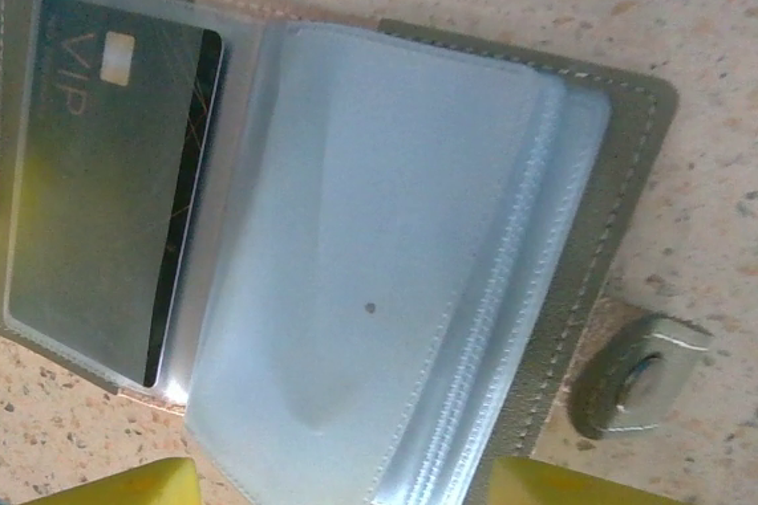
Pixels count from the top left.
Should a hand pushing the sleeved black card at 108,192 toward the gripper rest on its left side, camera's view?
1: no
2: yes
2
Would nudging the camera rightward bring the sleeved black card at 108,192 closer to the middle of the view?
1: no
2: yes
1
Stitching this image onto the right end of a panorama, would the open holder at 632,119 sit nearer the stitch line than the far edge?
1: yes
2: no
2
